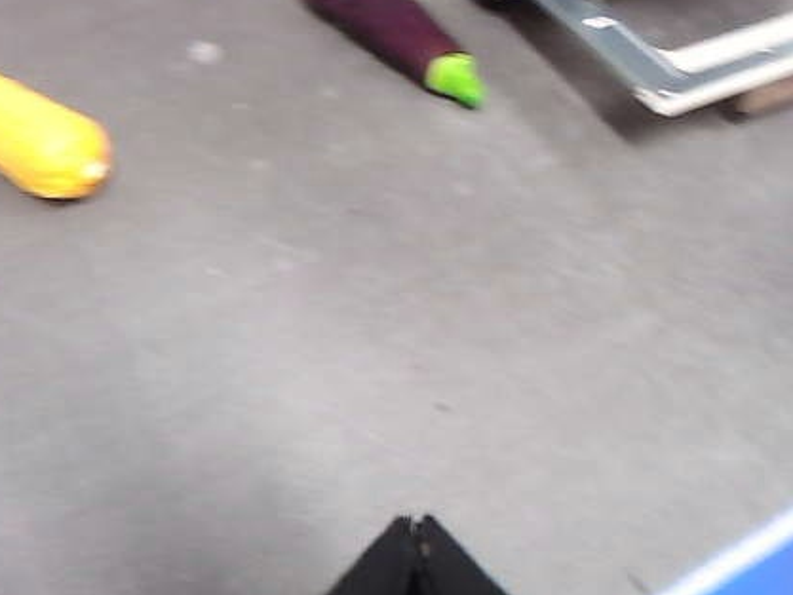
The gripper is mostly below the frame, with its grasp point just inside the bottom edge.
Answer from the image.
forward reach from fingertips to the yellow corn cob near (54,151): 35.6 centimetres
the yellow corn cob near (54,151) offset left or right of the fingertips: 18.7 centimetres left
